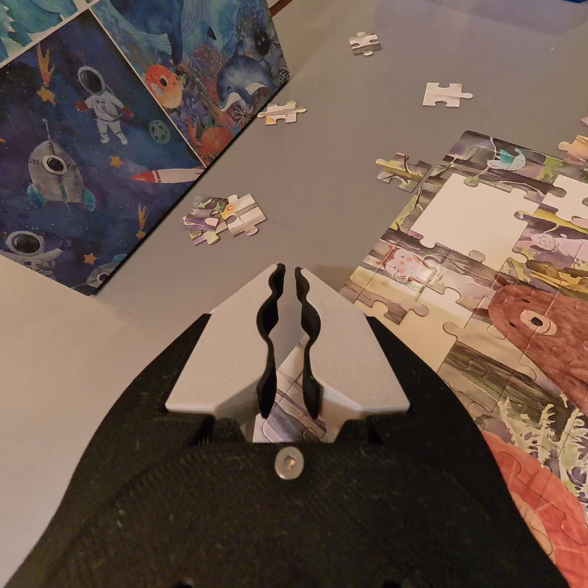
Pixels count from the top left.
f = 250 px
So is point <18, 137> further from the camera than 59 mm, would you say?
yep
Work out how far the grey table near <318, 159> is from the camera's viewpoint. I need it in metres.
Maybe 0.226 m.
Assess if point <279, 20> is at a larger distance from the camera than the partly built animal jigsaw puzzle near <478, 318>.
yep
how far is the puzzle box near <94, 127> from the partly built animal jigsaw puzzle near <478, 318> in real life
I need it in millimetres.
It comes to 282 mm.
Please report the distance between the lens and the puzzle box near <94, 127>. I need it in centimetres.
16.9 cm.
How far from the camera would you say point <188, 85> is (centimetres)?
The camera is 20.5 cm from point <188, 85>.
